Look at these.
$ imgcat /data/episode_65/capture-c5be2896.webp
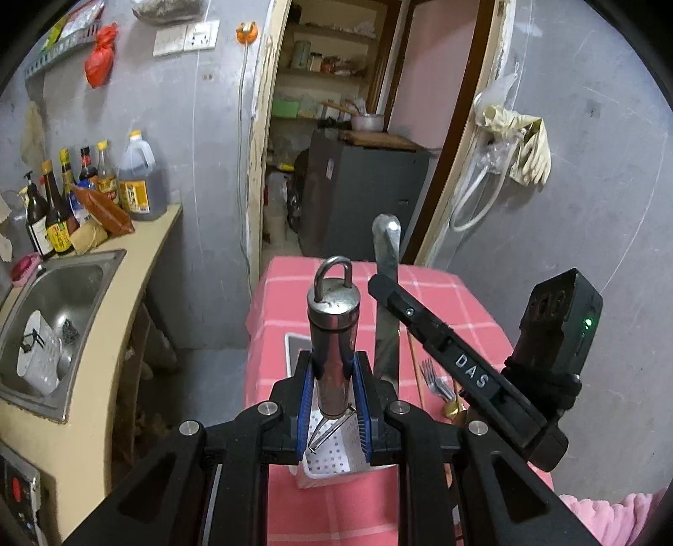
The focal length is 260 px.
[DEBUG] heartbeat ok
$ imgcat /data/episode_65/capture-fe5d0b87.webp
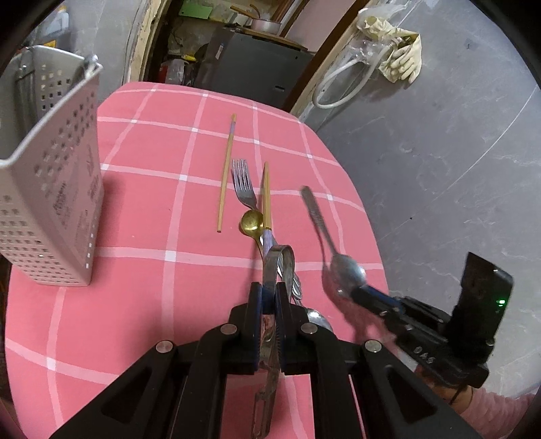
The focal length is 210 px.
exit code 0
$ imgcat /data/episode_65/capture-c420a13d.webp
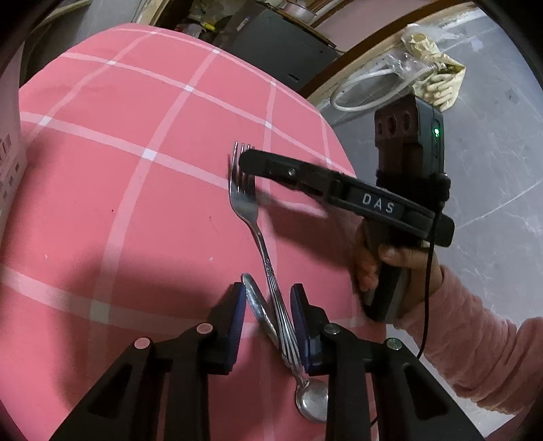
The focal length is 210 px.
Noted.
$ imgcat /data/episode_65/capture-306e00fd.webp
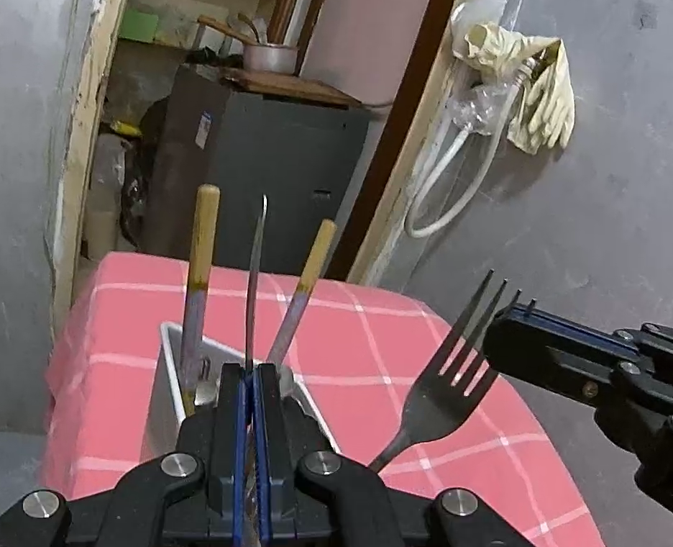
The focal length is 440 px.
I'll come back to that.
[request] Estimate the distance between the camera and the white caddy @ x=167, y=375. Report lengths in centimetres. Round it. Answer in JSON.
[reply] {"answer_cm": 13}
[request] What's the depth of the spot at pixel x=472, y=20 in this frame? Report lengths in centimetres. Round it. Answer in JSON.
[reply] {"answer_cm": 80}
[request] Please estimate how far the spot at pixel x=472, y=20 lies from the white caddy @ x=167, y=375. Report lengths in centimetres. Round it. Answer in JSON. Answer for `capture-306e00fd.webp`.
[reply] {"answer_cm": 95}
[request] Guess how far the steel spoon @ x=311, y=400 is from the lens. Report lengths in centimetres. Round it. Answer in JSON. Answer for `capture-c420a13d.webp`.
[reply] {"answer_cm": 12}
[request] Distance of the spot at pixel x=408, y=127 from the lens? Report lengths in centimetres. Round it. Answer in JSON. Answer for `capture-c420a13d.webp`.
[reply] {"answer_cm": 11}
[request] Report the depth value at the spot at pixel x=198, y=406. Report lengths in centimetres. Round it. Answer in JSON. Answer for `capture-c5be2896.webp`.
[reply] {"answer_cm": 93}
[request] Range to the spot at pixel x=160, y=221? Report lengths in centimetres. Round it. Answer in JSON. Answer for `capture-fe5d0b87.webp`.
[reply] {"answer_cm": 18}
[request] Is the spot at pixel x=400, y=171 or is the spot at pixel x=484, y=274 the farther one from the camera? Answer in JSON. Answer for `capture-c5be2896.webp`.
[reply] {"answer": "spot at pixel x=400, y=171"}
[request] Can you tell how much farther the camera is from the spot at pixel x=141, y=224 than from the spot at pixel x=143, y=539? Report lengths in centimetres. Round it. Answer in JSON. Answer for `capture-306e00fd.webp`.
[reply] {"answer_cm": 161}
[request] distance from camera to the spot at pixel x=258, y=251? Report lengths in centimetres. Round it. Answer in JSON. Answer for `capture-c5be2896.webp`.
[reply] {"answer_cm": 87}
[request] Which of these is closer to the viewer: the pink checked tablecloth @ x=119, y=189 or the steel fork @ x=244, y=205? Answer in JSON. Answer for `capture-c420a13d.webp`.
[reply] {"answer": "pink checked tablecloth"}
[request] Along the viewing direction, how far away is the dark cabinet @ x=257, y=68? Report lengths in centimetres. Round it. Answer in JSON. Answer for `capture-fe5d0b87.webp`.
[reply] {"answer_cm": 85}
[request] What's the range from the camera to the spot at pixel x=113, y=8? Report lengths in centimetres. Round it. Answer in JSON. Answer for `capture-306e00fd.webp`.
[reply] {"answer_cm": 54}
